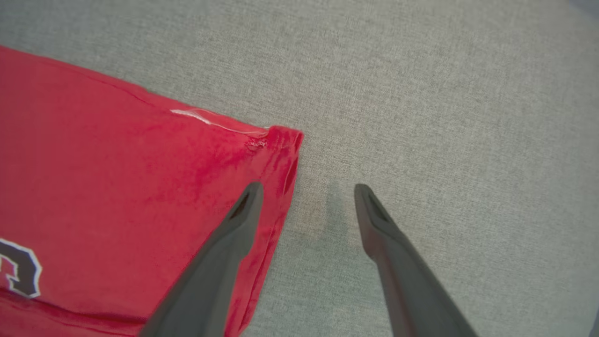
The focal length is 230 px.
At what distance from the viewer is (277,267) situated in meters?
0.160

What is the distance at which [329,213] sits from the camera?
0.161 meters

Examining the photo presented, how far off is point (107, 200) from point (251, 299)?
117 mm

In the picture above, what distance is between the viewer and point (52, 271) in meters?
0.151

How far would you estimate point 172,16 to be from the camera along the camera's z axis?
0.156 meters

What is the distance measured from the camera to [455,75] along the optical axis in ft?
0.555

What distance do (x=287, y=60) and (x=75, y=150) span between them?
154mm

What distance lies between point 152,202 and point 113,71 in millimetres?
94

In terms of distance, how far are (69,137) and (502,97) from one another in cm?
31.2

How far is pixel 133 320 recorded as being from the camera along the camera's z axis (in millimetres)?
153

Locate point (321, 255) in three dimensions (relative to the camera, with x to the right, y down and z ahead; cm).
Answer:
(1.6, 6.2, 16.1)

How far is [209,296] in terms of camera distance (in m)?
0.061

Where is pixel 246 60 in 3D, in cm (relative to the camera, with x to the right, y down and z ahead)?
(-3.5, -7.4, 15.9)

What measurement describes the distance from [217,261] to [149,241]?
11.3 cm

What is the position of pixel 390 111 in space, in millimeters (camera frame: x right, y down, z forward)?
(67, -39, 164)

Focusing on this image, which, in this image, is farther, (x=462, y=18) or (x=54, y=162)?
(x=462, y=18)

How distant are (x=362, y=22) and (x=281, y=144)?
10.8 centimetres

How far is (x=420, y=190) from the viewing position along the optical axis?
165 mm

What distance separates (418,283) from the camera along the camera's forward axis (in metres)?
0.060
